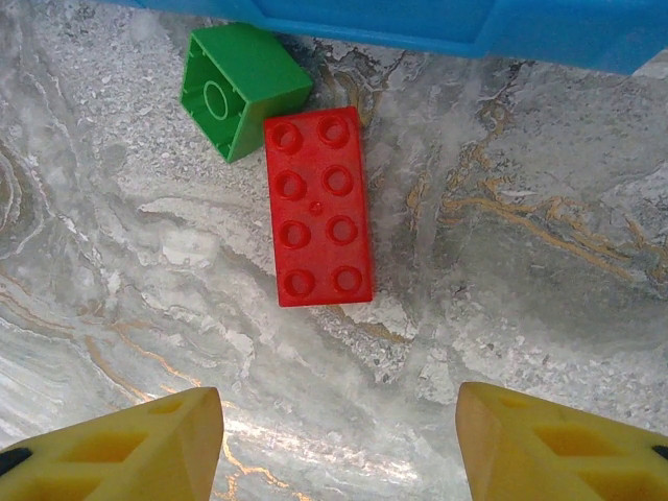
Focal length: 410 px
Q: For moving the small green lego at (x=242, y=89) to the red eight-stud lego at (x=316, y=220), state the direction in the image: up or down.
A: Down.
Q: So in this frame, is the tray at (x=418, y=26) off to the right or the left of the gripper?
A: Right.
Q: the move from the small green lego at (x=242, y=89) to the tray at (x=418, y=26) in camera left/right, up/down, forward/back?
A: 5.1 cm to the right, then 1.2 cm up, then 1.3 cm back.
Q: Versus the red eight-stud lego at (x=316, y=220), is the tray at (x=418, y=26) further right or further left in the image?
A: Right.
